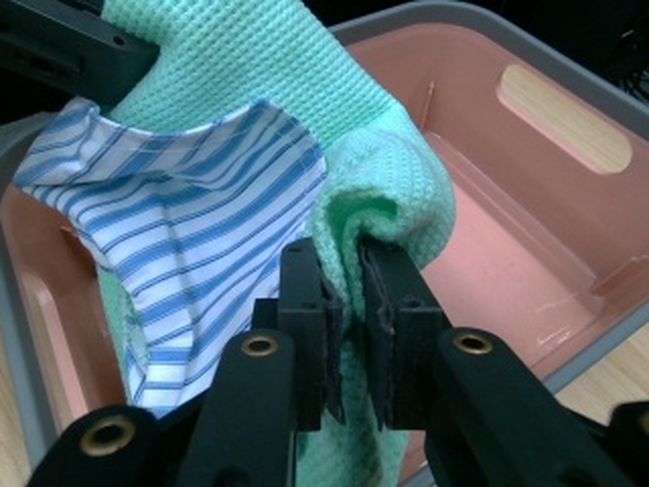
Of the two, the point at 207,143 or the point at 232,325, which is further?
the point at 207,143

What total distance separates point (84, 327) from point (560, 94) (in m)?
0.27

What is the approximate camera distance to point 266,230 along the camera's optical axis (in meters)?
0.11

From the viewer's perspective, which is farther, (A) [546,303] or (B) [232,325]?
(A) [546,303]

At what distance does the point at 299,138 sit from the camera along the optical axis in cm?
12.3

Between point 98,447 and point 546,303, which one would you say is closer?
point 98,447

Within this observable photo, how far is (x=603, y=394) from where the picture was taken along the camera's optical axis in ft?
0.71

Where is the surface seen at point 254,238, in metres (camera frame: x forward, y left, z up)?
(0.115, 0.018, 0.001)

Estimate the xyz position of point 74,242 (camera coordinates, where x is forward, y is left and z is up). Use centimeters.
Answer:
(21.7, 12.8, 0.1)

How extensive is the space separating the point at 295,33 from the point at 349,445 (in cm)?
10.0

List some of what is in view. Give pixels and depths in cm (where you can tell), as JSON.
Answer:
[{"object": "green cloth", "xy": [380, 173]}, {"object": "striped cloth", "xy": [187, 203], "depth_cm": 13.4}]

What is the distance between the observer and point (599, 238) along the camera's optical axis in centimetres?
23.9

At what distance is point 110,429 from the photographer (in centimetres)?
5.4

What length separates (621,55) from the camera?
1.35 meters

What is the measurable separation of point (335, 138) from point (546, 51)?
17.3 centimetres

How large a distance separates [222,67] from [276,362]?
0.09 m

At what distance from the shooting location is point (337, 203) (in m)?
0.09

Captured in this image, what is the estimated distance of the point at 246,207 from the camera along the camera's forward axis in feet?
0.39
